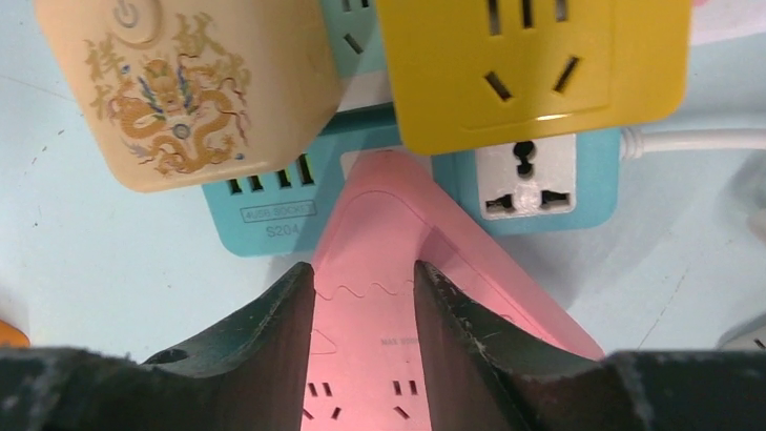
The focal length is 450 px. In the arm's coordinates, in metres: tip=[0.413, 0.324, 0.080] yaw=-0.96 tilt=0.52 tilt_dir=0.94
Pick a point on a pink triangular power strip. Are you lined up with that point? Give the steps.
Pink triangular power strip: pixel (396, 224)
Spot straight below the gripper: (368, 258)
Gap right in the picture: about 0.010 m
Gap up in the picture: about 0.014 m
Picture right, in the arm's axes = (cos(yaw), sin(yaw)) = (cos(-0.96), sin(-0.96)) = (0.574, -0.819)
Picture up, in the arm's axes = (-sin(yaw), cos(yaw)) = (0.819, 0.574)
Move = gap right * picture right + gap up * picture up = 0.010 * (0.574, -0.819) + 0.014 * (0.819, 0.574) = (0.017, 0.000) m
Target = tip + move = (0.413, 0.324) + (0.017, 0.000) = (0.430, 0.324) m
Distance to move = sqrt(0.017^2 + 0.000^2) = 0.017 m
Lined up (within 0.02 m)? 0.017 < 0.02, so yes
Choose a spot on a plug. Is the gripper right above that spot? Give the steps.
Plug: pixel (536, 48)
Spot straight below the gripper: (368, 258)
Gap right in the picture: about 0.041 m
Gap up in the picture: about 0.070 m
Picture right, in the arm's axes = (cos(yaw), sin(yaw)) = (cos(-0.96), sin(-0.96)) = (0.574, -0.819)
Picture up, in the arm's axes = (-sin(yaw), cos(yaw)) = (0.819, 0.574)
Move = gap right * picture right + gap up * picture up = 0.041 * (0.574, -0.819) + 0.070 * (0.819, 0.574) = (0.081, 0.007) m
Target = tip + move = (0.413, 0.324) + (0.081, 0.007) = (0.494, 0.331) m
Distance to move = sqrt(0.081^2 + 0.007^2) = 0.081 m
Lined up (within 0.02 m)? 0.081 >= 0.02, so no
